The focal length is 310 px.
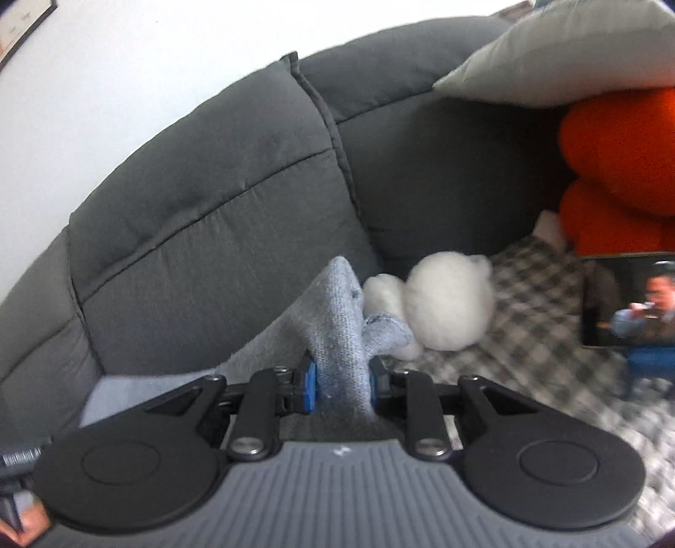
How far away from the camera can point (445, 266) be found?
30.9 cm

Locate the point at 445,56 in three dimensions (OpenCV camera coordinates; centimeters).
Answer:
(16.7, -35.3, 38.3)

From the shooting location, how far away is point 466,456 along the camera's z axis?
0.050 meters

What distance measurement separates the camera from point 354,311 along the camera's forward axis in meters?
0.128

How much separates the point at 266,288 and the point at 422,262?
0.639 ft

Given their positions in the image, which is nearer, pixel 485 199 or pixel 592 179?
pixel 592 179

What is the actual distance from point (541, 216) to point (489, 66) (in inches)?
8.69

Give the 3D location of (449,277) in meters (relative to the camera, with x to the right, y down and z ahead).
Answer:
(0.112, -0.002, 0.304)

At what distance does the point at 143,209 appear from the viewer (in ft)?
1.379

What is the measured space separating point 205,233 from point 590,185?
1.678ft

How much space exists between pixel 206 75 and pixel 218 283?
44.3 centimetres

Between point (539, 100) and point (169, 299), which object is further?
point (169, 299)

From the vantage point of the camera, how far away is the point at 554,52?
0.181 metres

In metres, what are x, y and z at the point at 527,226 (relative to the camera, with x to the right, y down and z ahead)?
(0.280, -0.079, 0.404)

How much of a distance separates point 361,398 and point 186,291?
0.373 meters

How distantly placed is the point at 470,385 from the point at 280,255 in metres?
0.339

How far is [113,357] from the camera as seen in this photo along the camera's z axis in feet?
1.443

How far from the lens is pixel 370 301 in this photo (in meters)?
0.343

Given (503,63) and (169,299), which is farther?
(169,299)

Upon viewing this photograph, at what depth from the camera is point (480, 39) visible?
374mm

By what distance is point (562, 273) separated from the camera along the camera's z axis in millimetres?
331
